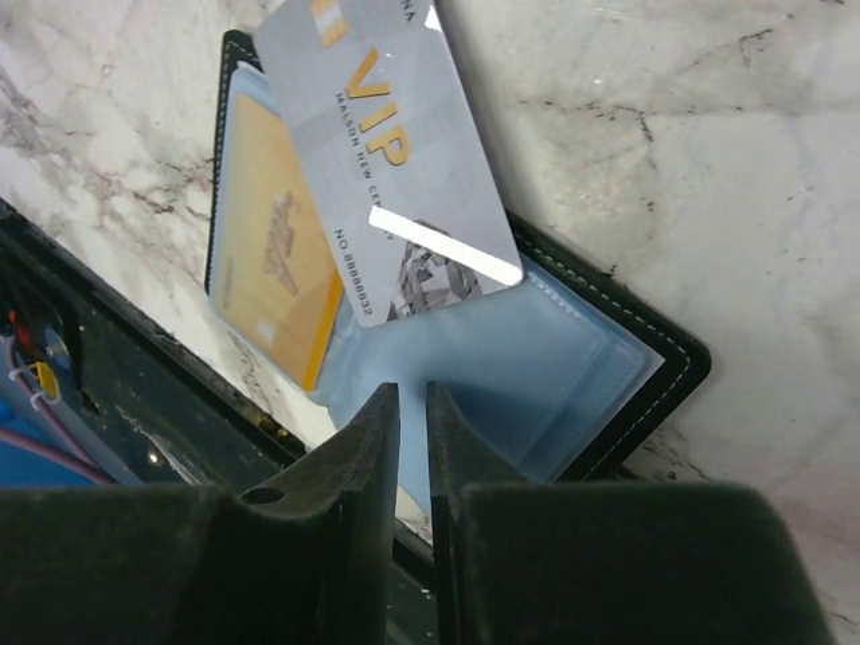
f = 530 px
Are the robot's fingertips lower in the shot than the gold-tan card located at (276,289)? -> yes
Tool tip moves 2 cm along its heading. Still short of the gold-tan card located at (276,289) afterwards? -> yes
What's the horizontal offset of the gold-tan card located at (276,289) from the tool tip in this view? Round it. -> 5 cm left
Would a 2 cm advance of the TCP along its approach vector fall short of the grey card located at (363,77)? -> yes
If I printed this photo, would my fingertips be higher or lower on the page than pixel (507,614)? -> higher
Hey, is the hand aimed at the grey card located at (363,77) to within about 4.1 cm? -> no
